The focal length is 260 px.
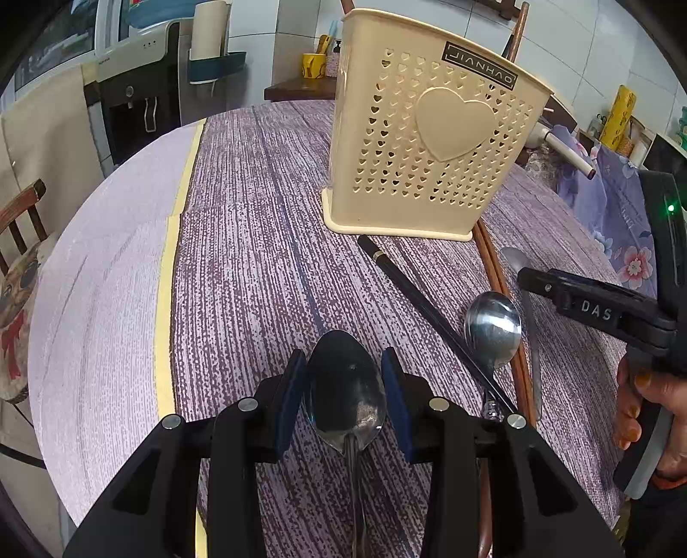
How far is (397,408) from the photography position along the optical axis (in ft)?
0.27

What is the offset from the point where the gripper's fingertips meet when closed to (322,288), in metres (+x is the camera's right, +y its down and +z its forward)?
(-0.013, -0.035, 0.029)

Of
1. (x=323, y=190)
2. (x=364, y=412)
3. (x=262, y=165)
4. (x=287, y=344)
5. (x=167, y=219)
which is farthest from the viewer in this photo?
(x=262, y=165)

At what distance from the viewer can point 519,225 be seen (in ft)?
0.84

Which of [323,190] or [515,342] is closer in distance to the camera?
[515,342]

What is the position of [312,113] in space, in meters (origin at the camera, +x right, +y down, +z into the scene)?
(-0.054, -0.301, 0.381)

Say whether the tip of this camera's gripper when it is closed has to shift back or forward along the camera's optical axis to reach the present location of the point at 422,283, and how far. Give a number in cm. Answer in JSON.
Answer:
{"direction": "forward", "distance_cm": 4.4}

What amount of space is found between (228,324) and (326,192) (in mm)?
142

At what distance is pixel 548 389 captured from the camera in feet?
0.44

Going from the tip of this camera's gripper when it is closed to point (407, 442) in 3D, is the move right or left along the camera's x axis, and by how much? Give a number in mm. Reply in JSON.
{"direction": "right", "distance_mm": 18}

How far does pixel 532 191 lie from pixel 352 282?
406 mm

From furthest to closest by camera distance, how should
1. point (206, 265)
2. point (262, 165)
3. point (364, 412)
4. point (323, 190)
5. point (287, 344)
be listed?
point (262, 165)
point (323, 190)
point (206, 265)
point (287, 344)
point (364, 412)

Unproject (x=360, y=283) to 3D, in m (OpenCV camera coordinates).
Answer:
(0.010, -0.003, 0.166)

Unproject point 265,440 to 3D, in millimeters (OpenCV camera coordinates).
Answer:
(-22, 43, 63)

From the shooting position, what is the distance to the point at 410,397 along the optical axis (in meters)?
0.08

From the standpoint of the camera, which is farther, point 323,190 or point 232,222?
point 323,190

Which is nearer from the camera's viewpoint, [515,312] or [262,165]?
[515,312]

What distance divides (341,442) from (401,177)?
15.6 cm

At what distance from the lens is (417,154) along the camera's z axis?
0.14 metres

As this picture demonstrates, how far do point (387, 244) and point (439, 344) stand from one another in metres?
0.08

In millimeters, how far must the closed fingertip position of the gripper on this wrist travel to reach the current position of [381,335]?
27

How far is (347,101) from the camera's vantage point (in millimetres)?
119

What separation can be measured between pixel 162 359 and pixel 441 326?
6.36 inches

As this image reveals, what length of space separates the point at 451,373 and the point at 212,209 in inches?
8.15

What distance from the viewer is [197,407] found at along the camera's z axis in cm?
10.4

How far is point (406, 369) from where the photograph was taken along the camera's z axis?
0.14m

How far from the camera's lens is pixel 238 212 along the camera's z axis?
19.0 cm
